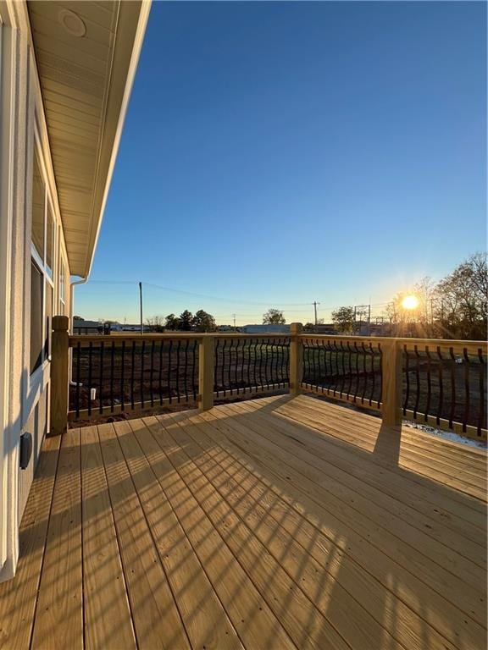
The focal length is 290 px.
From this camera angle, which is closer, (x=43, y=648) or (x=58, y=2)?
(x=43, y=648)

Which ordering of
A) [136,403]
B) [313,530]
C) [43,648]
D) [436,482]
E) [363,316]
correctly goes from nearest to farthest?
[43,648] → [313,530] → [436,482] → [136,403] → [363,316]

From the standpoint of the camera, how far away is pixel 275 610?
39.5 inches

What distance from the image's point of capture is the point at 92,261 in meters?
6.35

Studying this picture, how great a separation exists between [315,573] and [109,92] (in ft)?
8.98

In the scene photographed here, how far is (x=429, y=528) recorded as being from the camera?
1.47 meters

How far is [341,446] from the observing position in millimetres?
2512

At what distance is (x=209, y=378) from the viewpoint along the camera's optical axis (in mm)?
3494

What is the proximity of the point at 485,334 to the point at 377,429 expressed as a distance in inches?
503

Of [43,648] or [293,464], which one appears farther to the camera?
[293,464]

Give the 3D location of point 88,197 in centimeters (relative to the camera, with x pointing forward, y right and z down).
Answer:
(321, -174, -143)

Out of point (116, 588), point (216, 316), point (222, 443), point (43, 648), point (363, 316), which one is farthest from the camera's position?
point (216, 316)

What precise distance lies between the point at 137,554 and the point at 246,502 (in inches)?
24.9

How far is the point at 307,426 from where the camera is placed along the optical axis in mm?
2998

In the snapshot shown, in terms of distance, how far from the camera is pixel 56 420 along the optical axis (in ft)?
8.90

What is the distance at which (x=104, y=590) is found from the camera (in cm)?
108

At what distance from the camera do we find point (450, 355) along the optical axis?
2512mm

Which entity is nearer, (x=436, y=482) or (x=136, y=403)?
(x=436, y=482)

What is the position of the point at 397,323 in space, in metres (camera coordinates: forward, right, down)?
(17.88, 9.62, -0.08)

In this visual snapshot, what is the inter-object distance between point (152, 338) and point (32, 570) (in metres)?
2.06

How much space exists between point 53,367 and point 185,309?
123 feet

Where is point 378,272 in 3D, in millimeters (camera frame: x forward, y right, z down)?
(19328, 9084, -3582)

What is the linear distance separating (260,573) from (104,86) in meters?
2.65
